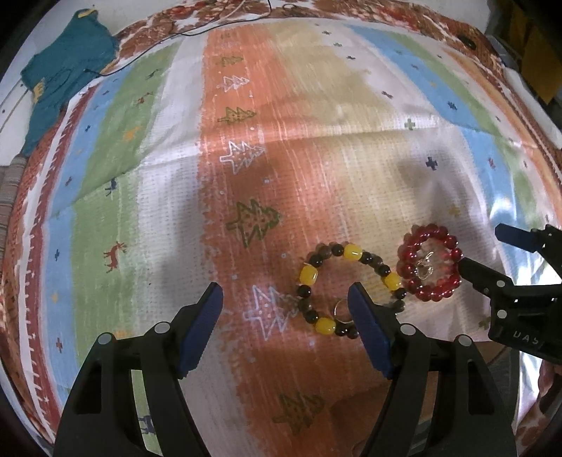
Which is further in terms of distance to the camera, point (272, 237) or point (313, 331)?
point (272, 237)

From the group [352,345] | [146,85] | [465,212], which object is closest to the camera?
[352,345]

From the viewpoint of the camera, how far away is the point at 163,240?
0.157 metres

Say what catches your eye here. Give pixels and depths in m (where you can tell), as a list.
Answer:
- small gold ring [424,267]
- silver ring [341,310]
- red bead bracelet [453,245]
- teal garment [66,66]
- thin black cable [187,34]
- striped cloth [316,105]: 0.207 m

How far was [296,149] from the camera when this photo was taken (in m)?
0.186

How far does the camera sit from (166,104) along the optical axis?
216mm

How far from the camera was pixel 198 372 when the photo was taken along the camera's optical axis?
0.401 ft

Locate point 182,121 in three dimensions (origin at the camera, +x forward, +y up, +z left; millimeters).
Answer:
(203, 126, 117)

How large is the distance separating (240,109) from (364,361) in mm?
264

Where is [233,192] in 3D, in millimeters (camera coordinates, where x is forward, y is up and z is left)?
(172, 33, 43)

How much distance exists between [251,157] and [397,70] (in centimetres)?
29.9

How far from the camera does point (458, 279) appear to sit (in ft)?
0.476

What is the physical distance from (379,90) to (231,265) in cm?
27.2

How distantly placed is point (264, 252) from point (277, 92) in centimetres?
18.7

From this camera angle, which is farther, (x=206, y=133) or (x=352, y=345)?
(x=206, y=133)

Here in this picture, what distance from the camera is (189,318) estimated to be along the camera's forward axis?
0.081m

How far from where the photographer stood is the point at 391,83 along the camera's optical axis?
227mm

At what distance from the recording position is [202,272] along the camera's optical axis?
14.9cm
